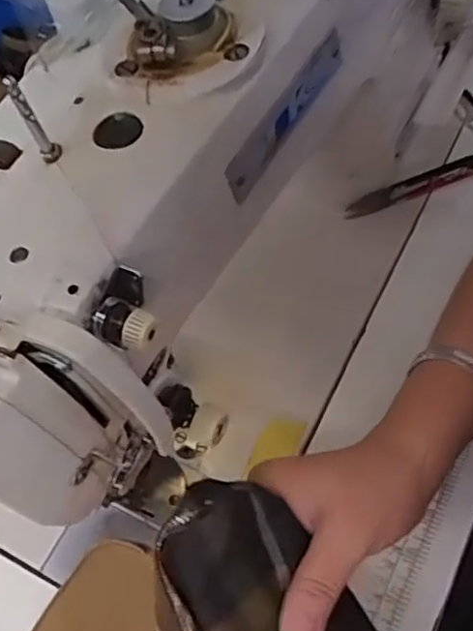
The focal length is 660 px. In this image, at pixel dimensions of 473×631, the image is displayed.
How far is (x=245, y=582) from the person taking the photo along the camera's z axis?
287 mm

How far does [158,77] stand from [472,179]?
0.294 meters

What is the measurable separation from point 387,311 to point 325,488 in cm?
23.2

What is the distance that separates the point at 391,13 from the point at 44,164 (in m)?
0.229

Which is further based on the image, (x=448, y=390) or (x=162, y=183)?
(x=448, y=390)

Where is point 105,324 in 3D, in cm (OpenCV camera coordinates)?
(-4.9, 0.4, 25.3)

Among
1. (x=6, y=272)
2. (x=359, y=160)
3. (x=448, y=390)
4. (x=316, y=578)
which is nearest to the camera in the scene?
(x=6, y=272)

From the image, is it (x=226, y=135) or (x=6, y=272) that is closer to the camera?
(x=6, y=272)

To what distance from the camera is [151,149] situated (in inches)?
11.12

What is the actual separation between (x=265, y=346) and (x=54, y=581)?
8.65 inches

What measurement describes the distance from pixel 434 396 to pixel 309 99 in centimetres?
16.8

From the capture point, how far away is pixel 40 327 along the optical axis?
21.5 cm

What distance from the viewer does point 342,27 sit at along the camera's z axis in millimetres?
343

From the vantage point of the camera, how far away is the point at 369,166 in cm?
48.9

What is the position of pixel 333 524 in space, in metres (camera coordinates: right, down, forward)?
(0.044, 0.094, 0.297)

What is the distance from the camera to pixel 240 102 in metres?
0.300

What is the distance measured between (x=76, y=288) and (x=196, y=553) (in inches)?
4.85

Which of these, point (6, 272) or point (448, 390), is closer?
point (6, 272)

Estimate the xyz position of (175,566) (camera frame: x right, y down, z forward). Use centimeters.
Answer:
(-2.6, 10.8, 28.3)

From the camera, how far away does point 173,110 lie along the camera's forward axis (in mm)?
290

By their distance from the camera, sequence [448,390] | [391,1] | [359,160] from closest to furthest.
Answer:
[448,390] < [391,1] < [359,160]

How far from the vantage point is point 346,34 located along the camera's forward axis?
34.9 cm

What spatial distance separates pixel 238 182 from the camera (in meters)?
0.310
